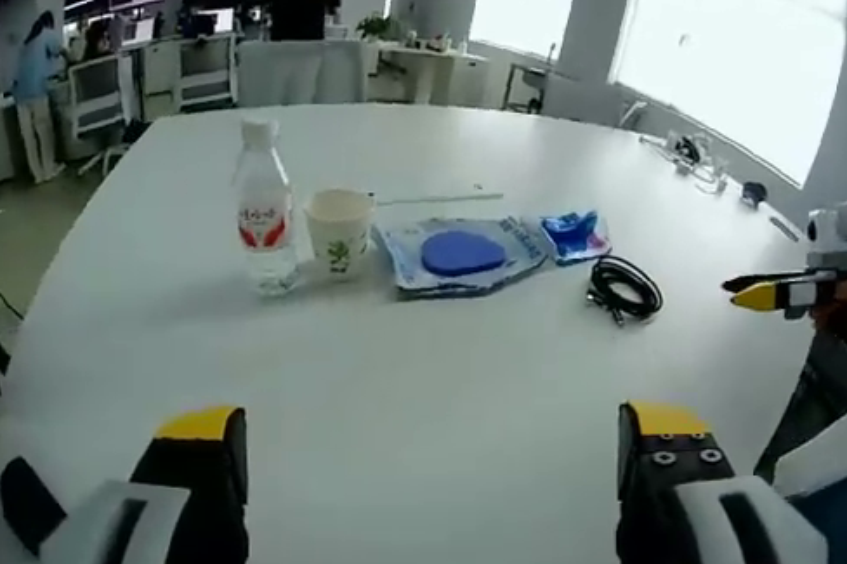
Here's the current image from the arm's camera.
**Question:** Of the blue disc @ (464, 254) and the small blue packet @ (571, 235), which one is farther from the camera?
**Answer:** The small blue packet is the farther one.

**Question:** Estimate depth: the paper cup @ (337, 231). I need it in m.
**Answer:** That's 0.344 m.

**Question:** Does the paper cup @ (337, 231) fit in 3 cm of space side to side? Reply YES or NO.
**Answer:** NO

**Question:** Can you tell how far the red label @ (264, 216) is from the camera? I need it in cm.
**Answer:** The red label @ (264, 216) sits about 29.7 cm away.

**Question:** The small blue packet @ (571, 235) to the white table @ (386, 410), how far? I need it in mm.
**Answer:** ~382 mm

